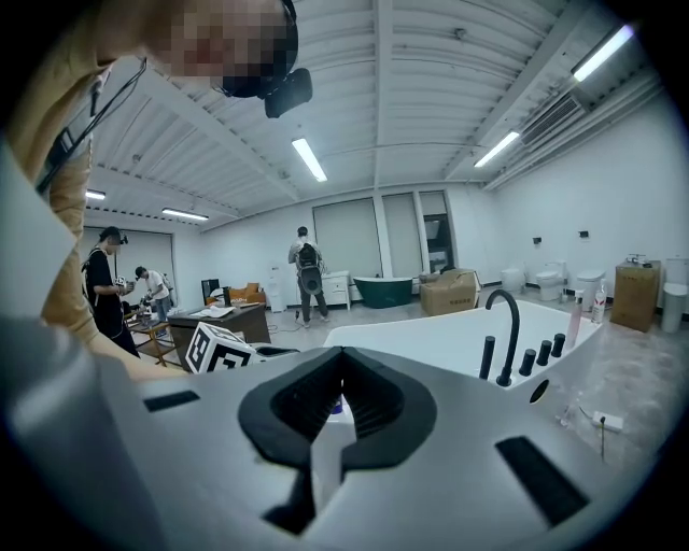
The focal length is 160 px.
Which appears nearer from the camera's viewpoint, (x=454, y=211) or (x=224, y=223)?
(x=454, y=211)

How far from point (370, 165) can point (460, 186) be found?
236.2 centimetres

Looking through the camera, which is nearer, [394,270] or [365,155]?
[365,155]

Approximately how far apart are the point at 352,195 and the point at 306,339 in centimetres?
333.5

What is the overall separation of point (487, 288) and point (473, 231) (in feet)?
4.59

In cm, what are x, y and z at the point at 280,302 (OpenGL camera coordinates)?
(-153.1, -79.2, -385.1)

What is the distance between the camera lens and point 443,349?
33.33 inches

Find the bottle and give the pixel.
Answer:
[336, 410]

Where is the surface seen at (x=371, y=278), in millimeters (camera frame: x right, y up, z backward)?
(677, -161, -3651)

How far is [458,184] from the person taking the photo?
10.567 ft

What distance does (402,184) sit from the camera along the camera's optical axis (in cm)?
351.1

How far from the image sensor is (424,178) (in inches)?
125.83

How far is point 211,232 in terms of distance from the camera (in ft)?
14.65

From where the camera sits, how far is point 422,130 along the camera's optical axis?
6.108ft

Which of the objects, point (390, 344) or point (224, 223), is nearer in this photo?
point (390, 344)

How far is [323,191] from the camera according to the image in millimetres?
3627

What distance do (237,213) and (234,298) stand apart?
7.795 feet

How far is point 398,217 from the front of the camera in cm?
368.0
